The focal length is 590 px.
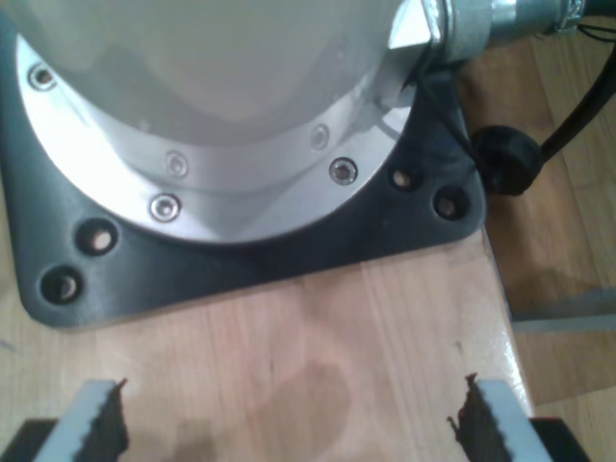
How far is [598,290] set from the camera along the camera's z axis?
1.014 m

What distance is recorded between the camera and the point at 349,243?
17.2 cm

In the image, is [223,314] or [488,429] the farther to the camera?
[223,314]

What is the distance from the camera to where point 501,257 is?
3.304 feet

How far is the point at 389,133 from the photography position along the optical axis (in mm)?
174

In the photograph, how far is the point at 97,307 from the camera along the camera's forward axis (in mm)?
180

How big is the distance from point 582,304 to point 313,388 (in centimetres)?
94.7

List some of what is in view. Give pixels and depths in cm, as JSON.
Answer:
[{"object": "black base plate", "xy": [241, 260], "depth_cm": 16.8}]

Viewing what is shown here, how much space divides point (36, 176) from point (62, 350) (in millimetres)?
54

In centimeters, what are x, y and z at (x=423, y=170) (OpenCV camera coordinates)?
(3.8, -2.2, 19.7)

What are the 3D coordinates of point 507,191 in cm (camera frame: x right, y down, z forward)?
(7.0, -1.6, 20.7)

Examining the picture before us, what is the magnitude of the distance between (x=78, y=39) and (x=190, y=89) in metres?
0.015

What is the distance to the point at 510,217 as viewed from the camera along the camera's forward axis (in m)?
1.016

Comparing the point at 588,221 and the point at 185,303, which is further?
the point at 588,221

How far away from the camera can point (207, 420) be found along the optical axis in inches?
7.19

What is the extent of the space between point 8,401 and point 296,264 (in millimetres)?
96

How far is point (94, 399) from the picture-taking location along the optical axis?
0.116 metres

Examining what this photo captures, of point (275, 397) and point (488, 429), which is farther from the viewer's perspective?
point (275, 397)
